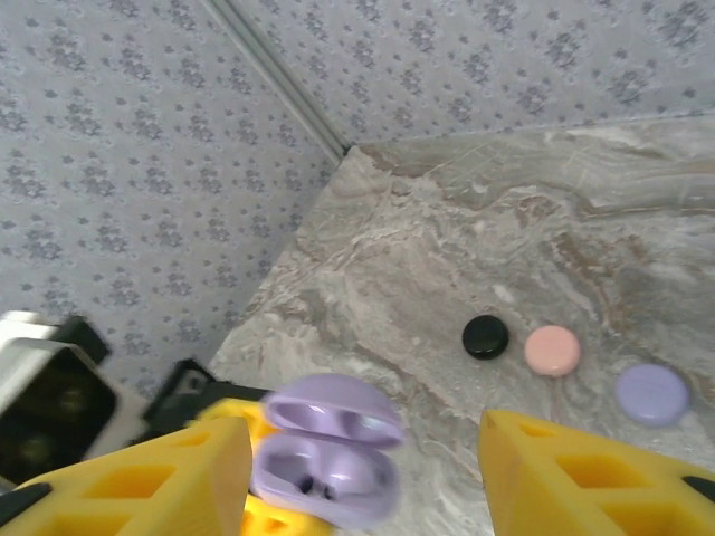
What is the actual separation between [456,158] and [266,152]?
0.360 metres

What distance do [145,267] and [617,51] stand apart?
70.8 centimetres

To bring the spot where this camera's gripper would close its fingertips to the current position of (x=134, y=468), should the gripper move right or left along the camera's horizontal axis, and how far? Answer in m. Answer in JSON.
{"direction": "left", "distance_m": 0.038}

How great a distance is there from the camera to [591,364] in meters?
0.392

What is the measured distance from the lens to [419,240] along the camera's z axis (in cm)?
61.1

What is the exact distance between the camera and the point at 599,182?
1.626 ft

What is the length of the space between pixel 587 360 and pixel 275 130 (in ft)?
2.170

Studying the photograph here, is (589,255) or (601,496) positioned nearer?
(601,496)

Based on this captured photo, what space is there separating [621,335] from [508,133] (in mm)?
353

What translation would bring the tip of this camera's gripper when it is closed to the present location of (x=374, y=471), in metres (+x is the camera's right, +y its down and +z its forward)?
(0.004, 0.026, 0.037)

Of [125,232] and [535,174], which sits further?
[125,232]

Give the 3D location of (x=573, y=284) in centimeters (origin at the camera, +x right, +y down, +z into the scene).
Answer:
(22.0, 1.7, 44.6)

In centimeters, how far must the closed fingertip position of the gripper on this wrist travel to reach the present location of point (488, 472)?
2.7

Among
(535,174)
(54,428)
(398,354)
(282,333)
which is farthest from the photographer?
(282,333)

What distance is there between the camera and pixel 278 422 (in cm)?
14.6

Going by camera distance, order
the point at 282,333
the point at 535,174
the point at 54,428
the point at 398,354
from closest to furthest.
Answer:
the point at 54,428 → the point at 398,354 → the point at 535,174 → the point at 282,333

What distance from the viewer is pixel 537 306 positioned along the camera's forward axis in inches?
17.86

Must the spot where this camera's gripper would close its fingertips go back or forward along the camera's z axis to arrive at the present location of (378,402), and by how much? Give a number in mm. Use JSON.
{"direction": "forward", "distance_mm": 48}

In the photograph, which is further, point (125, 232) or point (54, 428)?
point (125, 232)

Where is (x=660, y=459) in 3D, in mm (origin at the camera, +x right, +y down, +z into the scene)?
(47, 30, 68)

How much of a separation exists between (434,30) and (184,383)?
550 mm

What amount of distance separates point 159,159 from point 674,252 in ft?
2.281

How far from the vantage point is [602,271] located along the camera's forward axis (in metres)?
0.435

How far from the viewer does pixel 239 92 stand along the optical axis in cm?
76.6

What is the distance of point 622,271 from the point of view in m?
0.423

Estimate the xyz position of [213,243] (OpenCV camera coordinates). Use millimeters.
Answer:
(-259, -42, 773)

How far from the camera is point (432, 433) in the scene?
441 mm
